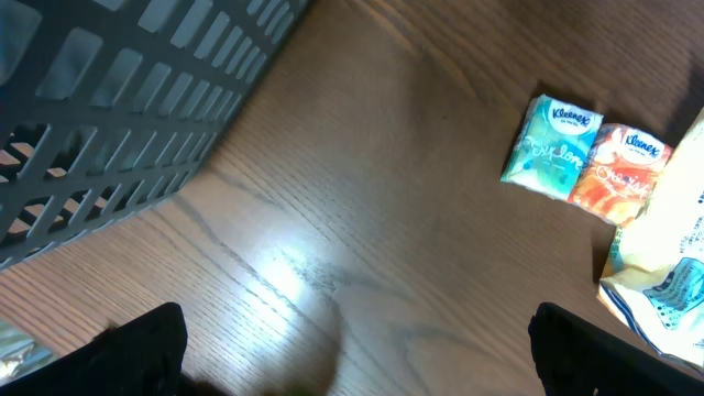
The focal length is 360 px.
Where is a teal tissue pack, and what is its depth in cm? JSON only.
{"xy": [561, 125], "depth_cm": 28.2}
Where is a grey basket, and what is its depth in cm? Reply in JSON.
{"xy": [130, 73], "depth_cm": 15.3}
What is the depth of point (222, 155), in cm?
33.1
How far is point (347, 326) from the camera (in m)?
0.340
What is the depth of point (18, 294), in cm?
35.7
